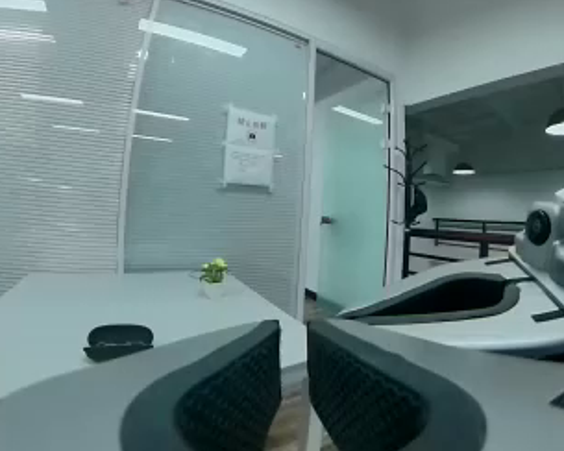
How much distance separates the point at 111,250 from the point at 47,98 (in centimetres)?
81.7

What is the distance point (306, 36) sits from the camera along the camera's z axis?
167.8 cm

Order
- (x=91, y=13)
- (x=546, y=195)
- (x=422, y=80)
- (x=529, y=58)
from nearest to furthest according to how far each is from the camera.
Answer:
(x=91, y=13)
(x=529, y=58)
(x=422, y=80)
(x=546, y=195)

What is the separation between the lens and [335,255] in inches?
87.60

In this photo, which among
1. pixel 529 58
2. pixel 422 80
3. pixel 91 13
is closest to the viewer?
pixel 91 13

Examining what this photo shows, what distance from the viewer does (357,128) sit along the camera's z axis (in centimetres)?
210.1

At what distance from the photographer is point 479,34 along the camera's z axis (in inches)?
63.47

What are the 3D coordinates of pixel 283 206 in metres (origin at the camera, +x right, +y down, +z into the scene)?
(0.011, -0.121, 1.751)

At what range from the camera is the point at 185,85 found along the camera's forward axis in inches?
54.02

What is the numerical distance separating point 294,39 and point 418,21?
143.8 cm

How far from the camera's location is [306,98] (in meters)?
1.756

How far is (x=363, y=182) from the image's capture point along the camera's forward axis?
85.92 inches

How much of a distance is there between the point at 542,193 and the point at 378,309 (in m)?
4.323

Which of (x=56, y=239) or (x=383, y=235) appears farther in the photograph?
(x=383, y=235)

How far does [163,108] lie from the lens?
1334mm

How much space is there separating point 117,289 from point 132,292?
7.9 cm

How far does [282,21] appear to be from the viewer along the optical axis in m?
1.597

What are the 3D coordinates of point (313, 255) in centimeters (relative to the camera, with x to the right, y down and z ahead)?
(24.9, 24.6, 222.3)

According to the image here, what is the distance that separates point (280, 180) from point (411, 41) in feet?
6.457

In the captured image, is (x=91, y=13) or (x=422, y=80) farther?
(x=422, y=80)

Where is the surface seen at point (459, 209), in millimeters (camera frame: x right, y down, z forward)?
(2692, -184, 3808)

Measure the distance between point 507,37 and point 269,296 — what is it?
2546 mm

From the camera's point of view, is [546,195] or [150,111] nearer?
[150,111]
